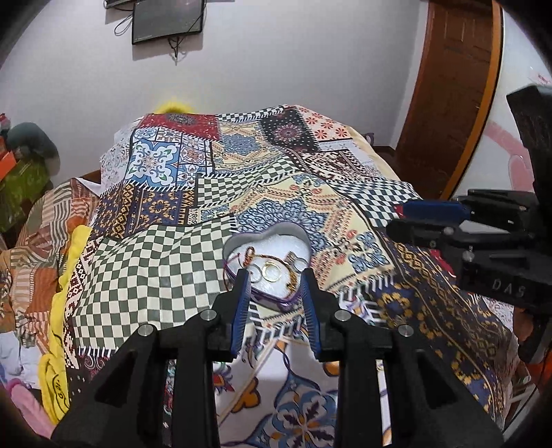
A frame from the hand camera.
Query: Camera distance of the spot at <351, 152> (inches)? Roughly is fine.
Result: It's roughly 23 in from the lens.
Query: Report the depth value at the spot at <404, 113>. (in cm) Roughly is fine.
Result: Depth: 162 cm.
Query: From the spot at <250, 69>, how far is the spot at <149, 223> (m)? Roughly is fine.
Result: I get 1.19 m.
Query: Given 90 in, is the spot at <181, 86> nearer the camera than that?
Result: Yep
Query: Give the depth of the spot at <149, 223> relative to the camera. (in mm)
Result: The camera is 304 mm from the spot at <149, 223>.
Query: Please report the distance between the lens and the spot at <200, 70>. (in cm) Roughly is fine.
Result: About 94 cm.
